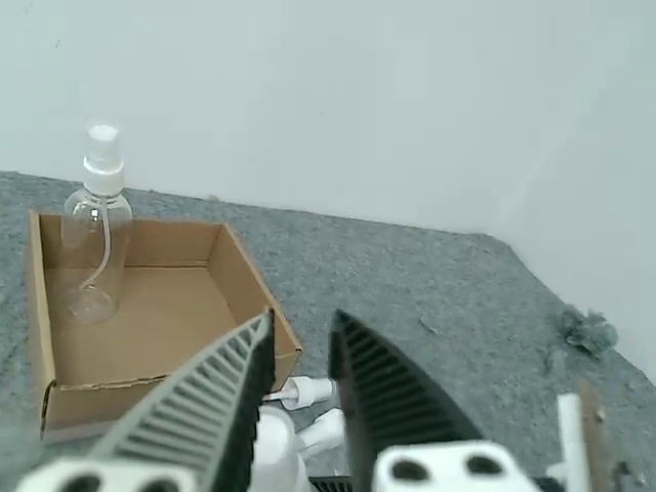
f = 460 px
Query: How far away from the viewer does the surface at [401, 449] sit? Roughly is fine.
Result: 7cm
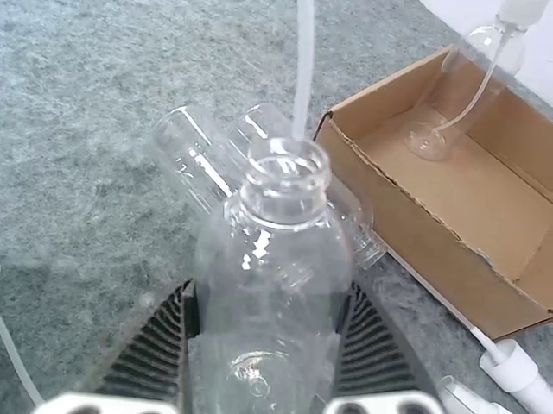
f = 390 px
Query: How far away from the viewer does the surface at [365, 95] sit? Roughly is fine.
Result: 25cm
